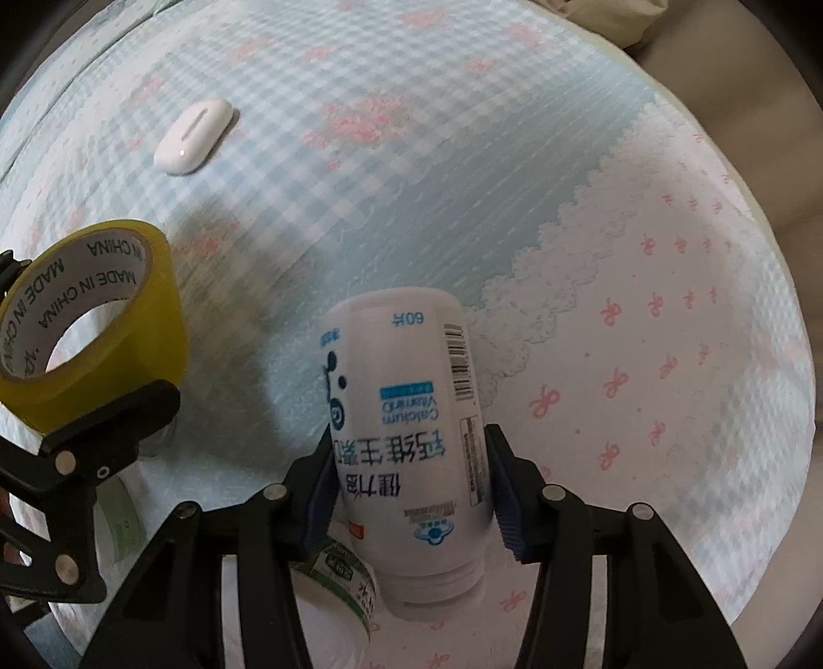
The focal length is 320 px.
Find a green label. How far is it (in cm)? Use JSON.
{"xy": [335, 591], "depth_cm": 7.6}
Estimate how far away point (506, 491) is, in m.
0.081
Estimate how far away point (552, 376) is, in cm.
12.3
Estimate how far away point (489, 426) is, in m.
0.107
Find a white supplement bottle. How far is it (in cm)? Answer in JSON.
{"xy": [406, 411], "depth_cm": 8.3}
